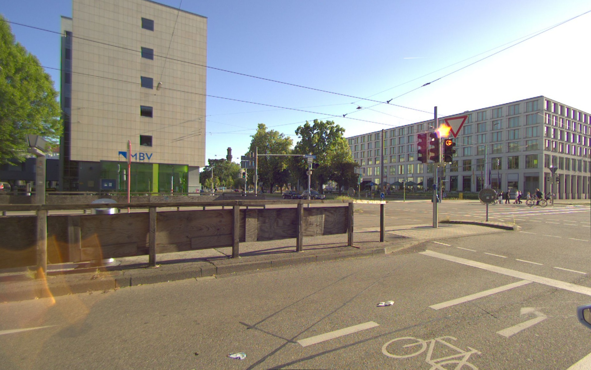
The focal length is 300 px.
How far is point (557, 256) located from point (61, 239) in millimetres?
9651

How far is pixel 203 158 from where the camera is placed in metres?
39.1

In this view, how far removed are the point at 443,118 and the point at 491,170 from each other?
81.0 meters

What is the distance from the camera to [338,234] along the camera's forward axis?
8.78 m

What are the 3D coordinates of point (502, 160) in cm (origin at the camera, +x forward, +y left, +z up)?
(7640, -5158, 642)

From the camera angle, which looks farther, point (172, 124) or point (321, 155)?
point (321, 155)

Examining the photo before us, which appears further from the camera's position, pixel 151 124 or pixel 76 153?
pixel 151 124

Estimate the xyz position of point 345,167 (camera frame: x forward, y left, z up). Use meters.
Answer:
(58.00, -9.08, 3.64)

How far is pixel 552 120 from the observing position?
7363 cm

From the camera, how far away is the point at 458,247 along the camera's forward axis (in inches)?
301

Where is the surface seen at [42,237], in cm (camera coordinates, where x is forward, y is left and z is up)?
(433, 365, -68)

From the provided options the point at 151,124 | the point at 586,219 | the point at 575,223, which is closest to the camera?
the point at 575,223

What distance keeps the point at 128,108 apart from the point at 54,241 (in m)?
35.6

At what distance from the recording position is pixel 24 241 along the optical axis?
14.0 ft

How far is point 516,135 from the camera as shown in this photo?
73.7 meters

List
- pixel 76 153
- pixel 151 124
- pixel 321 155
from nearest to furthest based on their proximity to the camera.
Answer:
pixel 76 153
pixel 151 124
pixel 321 155

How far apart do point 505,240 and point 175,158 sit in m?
35.9

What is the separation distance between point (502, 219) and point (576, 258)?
7.56 meters

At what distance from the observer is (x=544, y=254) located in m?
7.13

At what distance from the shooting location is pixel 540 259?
6.58 meters

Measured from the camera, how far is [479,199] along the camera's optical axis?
43.5 feet

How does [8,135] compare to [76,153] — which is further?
[76,153]

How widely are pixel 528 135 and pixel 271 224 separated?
86.3 meters
